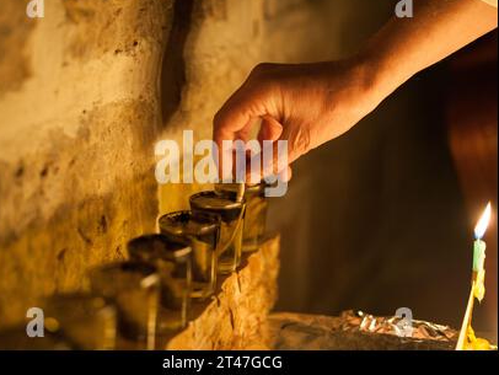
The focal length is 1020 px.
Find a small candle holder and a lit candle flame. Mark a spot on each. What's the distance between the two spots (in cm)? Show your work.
Small candle holder: at (170, 276), depth ≈ 68.8 cm
Lit candle flame: at (483, 221), depth ≈ 73.6 cm
Offset across the image ≈ 22.7 cm
Depth offset = 73.6 − 68.8 = 4.8 cm
Total distance = √(offset across the image² + depth offset²) = √(22.7² + 4.8²) = 23.2 cm
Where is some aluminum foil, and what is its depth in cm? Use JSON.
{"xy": [396, 326], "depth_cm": 82.5}
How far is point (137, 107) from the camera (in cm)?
78.5
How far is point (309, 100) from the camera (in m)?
0.783
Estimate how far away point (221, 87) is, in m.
0.917
